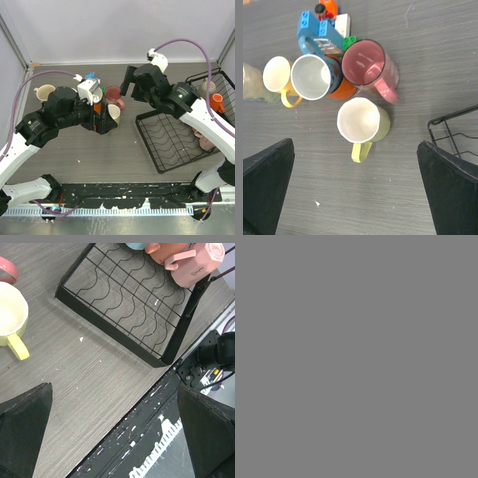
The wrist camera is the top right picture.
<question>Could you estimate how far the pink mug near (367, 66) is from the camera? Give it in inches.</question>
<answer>Approximately 19.0in.</answer>
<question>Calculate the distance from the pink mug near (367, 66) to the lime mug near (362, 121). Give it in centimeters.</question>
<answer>15.9cm</answer>
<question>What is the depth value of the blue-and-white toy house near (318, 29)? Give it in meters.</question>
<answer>About 0.423m from the camera.</answer>
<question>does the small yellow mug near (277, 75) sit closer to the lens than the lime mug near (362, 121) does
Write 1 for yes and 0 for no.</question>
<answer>0</answer>
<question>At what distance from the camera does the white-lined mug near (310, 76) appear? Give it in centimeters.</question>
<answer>The white-lined mug near (310, 76) sits about 40.6cm away.</answer>
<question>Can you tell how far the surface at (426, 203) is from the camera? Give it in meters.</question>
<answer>Its depth is about 0.425m.</answer>
